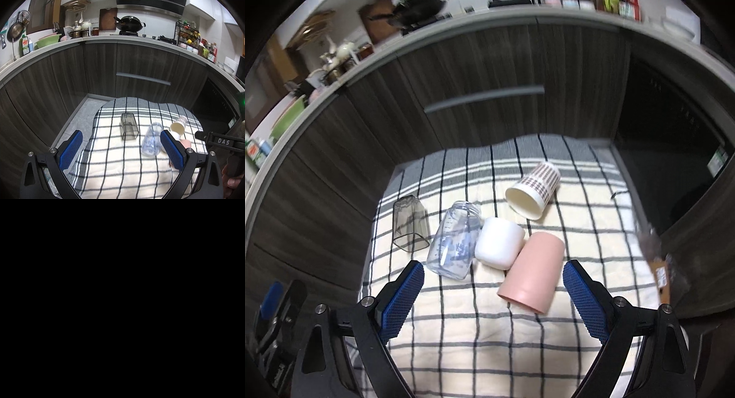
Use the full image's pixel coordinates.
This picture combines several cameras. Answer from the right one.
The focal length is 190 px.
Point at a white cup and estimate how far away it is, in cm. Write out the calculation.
Position in the image: (498, 242)
Edge pixels: (490, 266), (509, 220)
Span in the image = √((509 − 490)² + (266 − 220)²) = 50 px
True span ≈ 7.3 cm
Distance = focal length × true span / span in the image = 190 × 7.3 / 50 = 27.7 cm
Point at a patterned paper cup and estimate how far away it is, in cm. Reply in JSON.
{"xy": [534, 191], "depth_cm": 29.2}
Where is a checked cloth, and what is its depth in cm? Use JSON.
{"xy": [477, 330], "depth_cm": 25.7}
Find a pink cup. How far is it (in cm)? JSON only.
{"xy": [532, 270], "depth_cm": 23.0}
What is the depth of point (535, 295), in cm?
21.1
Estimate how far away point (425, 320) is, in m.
0.278
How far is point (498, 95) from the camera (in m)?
0.751
